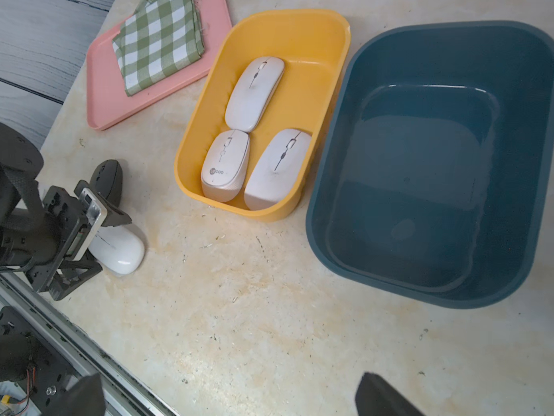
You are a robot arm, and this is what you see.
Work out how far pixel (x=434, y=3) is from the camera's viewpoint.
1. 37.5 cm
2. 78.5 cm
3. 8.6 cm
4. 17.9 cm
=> 1
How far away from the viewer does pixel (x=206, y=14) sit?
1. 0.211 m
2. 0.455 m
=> 2
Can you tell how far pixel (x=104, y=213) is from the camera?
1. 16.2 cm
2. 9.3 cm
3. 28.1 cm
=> 3
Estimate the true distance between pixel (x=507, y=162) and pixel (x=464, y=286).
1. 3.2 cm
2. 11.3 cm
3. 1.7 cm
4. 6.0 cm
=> 2
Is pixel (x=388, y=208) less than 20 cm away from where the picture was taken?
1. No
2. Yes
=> 1
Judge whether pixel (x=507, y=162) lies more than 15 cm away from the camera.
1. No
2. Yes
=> 2
